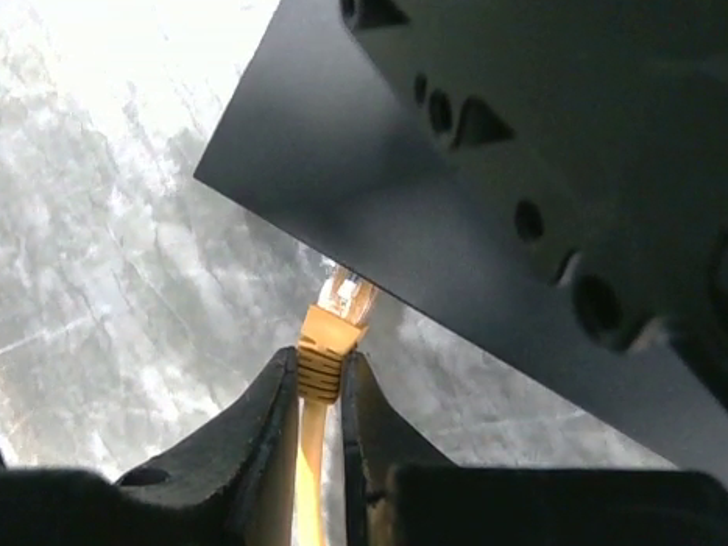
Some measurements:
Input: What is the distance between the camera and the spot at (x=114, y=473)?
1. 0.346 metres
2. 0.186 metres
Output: 2
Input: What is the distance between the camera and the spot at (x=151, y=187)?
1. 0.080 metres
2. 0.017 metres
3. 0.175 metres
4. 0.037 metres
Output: 3
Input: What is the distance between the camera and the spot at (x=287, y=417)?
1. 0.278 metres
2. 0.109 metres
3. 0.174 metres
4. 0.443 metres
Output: 2
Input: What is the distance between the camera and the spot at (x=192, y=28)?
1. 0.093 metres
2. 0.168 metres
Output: 2
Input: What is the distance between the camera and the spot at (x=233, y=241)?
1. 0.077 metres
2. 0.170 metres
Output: 2
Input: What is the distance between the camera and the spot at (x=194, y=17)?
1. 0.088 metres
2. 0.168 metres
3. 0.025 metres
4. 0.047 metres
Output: 2
